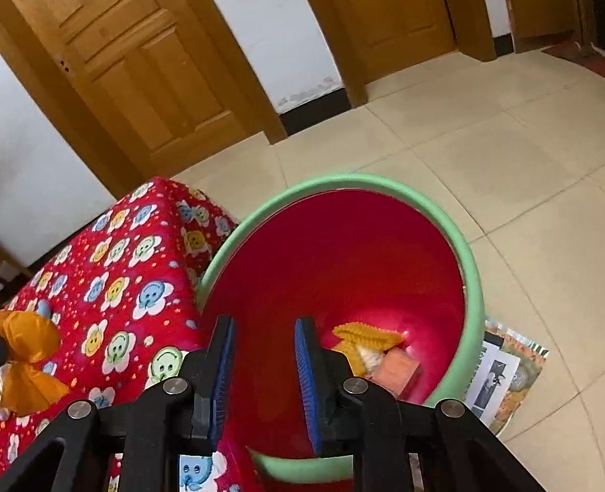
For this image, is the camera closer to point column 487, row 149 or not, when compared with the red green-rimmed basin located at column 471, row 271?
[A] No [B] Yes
A
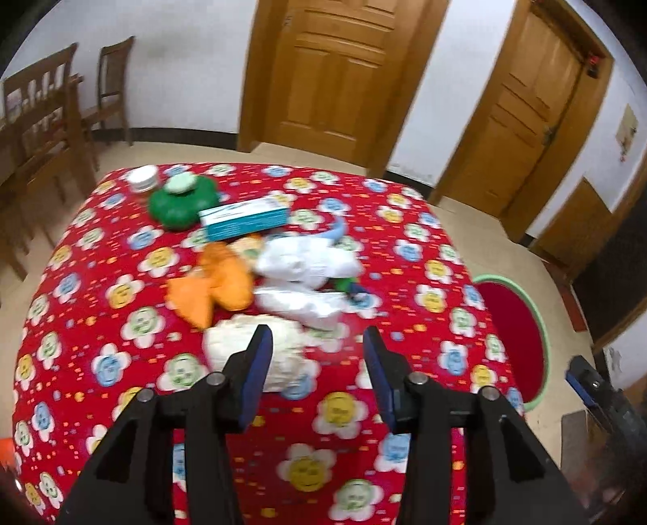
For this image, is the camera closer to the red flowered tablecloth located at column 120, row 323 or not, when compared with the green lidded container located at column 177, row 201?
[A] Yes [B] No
A
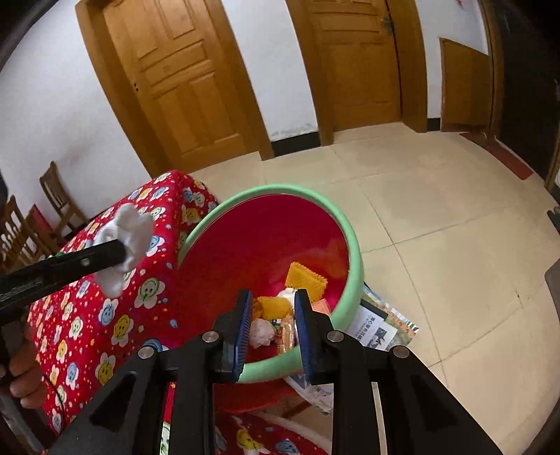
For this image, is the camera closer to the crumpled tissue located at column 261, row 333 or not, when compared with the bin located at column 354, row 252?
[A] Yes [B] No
B
